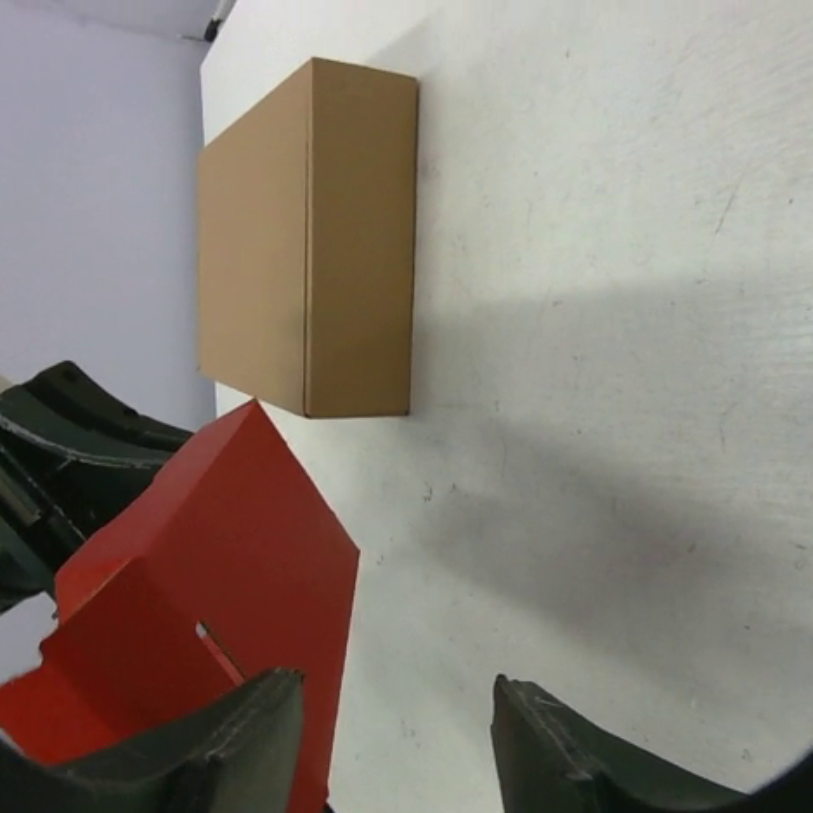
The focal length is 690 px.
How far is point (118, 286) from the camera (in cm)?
79.0
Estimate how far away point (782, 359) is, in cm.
19.4
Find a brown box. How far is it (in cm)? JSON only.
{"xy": [309, 177], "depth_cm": 34.6}
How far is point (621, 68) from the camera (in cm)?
24.1
